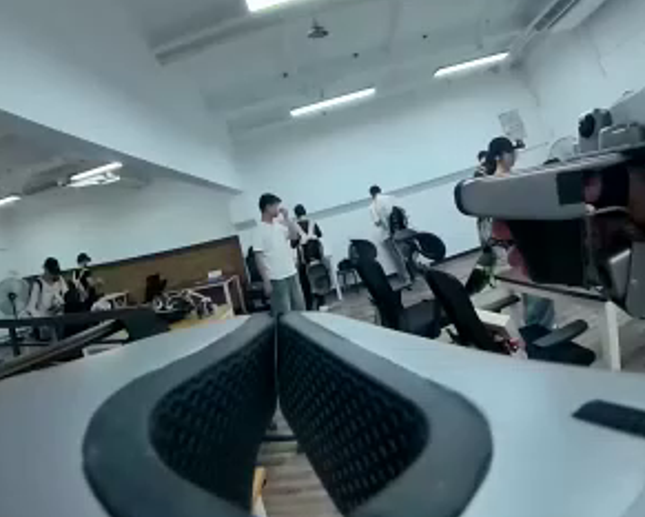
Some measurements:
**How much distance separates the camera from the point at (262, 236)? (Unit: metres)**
3.612

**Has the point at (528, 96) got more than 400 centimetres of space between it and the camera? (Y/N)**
Y

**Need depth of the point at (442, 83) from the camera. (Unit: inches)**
228.8

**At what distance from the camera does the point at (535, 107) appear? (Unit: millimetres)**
6003

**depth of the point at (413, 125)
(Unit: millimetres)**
5928

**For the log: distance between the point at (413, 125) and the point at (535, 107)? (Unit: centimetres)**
276.3

